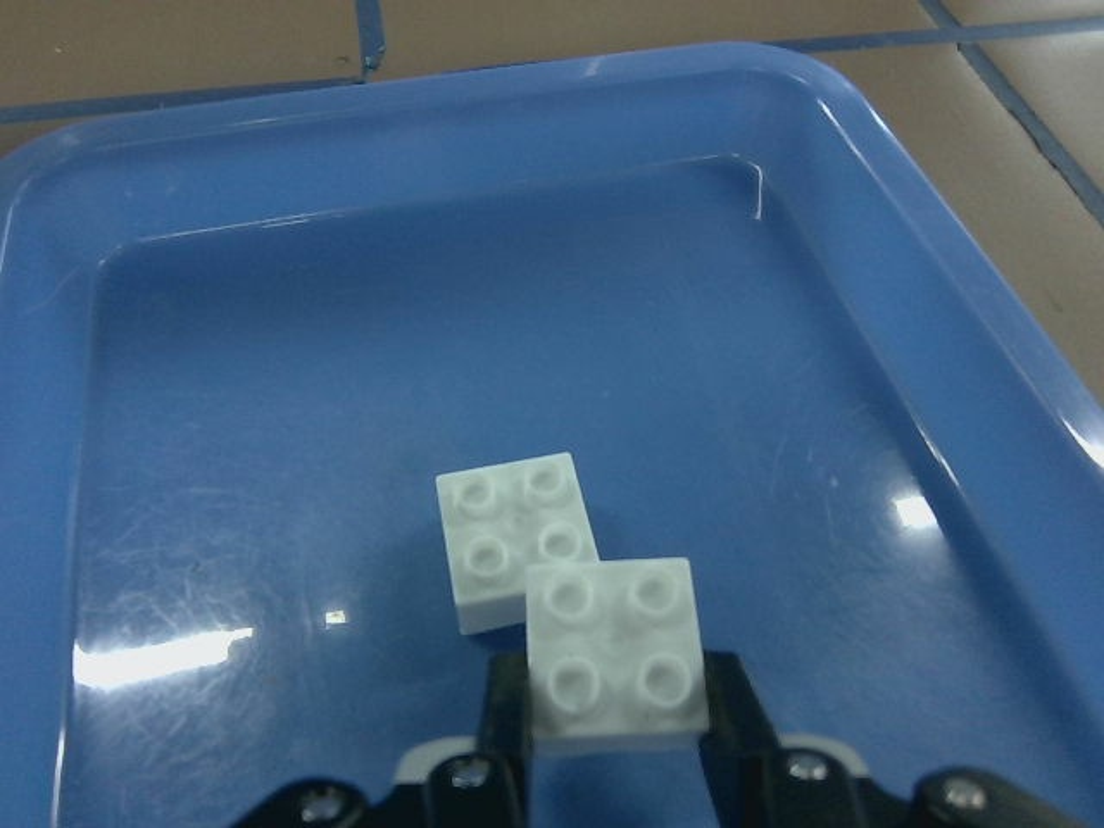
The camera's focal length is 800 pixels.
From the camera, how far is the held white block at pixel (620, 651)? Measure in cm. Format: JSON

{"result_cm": 14}

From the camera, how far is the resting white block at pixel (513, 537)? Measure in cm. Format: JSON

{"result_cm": 17}

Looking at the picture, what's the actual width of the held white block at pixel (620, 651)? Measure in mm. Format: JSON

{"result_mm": 31}

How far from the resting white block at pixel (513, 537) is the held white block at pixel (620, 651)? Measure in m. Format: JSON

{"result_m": 0.04}

